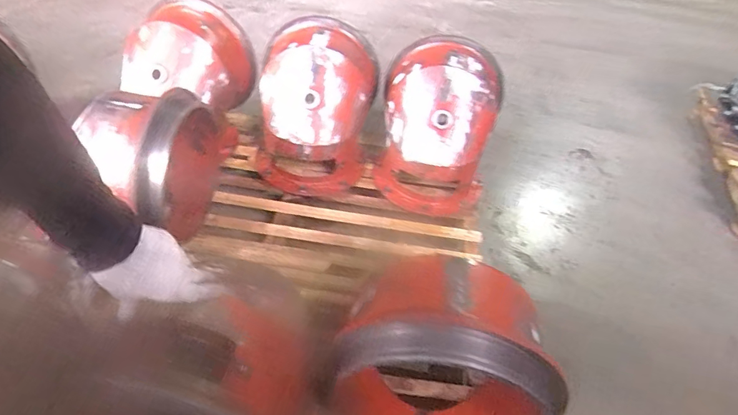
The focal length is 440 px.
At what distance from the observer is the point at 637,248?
1381 millimetres

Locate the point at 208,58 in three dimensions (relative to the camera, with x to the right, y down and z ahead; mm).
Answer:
(-433, -401, 1194)

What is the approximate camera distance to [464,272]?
63.4cm

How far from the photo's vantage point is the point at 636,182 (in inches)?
65.74

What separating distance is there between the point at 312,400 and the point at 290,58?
85.6cm

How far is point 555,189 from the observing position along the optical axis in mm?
1606

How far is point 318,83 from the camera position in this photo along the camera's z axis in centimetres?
117.7

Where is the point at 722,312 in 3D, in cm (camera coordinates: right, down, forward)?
(100.4, 29.9, 125.9)

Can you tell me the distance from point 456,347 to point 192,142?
0.892 meters

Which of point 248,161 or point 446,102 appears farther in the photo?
point 248,161

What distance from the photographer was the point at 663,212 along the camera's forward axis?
153.5cm

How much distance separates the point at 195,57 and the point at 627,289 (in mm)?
1380

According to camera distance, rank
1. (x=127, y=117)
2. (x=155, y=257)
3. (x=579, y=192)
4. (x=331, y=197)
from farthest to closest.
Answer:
(x=579, y=192), (x=331, y=197), (x=127, y=117), (x=155, y=257)

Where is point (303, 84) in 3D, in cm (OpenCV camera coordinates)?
(-17.4, -32.9, 118.3)

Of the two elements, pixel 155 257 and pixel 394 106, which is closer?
pixel 155 257

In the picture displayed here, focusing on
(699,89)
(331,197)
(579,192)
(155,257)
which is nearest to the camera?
(155,257)

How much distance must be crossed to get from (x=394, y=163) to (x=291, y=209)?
31.3 centimetres

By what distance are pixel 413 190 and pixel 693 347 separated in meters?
0.859

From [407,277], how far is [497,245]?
771 millimetres

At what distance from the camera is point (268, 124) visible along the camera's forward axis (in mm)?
1184

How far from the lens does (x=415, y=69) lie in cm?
117.5

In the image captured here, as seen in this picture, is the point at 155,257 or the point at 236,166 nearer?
the point at 155,257

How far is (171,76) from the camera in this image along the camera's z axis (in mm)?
1186
